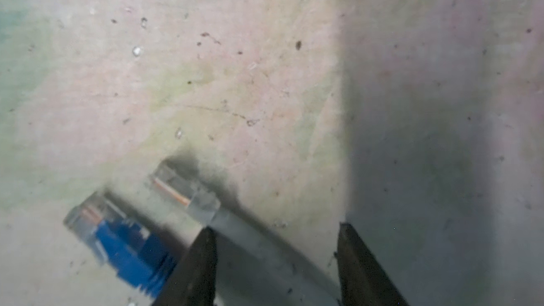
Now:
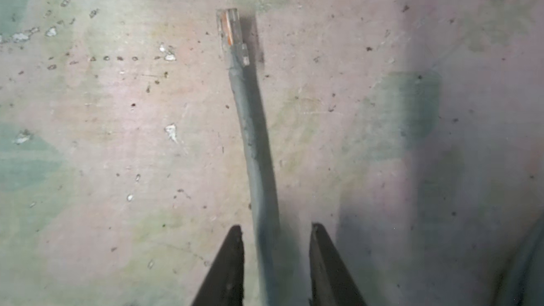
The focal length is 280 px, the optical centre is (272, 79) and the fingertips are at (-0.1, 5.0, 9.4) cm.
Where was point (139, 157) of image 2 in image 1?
out of view
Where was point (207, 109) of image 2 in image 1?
out of view
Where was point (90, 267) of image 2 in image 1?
[98, 148]
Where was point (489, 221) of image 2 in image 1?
out of view
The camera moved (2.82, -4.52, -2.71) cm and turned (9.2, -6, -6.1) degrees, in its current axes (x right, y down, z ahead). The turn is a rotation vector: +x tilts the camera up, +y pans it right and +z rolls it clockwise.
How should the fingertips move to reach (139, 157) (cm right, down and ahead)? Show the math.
Same point in image 1: out of view, so can't triangulate
Estimated depth ~ 12.0 cm
Right of the camera = (x - centre x) * depth / focal length = (139 - 272) * 12.0 / 280 = -5.7 cm
Down from the camera = (y - centre y) * depth / focal length = (157 - 79) * 12.0 / 280 = 3.3 cm
Offset = (right, down, depth) - fingertips = (-5.7, 3.3, 12.0) - (-0.1, 5.0, 9.4) = (-5.6, -1.7, 2.6) cm
Would the fingertips close on that exact spot? no
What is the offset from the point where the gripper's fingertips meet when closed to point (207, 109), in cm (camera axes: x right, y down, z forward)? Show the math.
Same point in image 1: out of view, so can't triangulate
Estimated depth ~ 12.1 cm
Right of the camera = (x - centre x) * depth / focal length = (207 - 272) * 12.1 / 280 = -2.8 cm
Down from the camera = (y - centre y) * depth / focal length = (109 - 79) * 12.1 / 280 = 1.3 cm
Offset = (right, down, depth) - fingertips = (-2.8, 1.3, 12.1) - (-0.1, 5.0, 9.4) = (-2.7, -3.7, 2.7) cm
Would the fingertips close on that exact spot? no
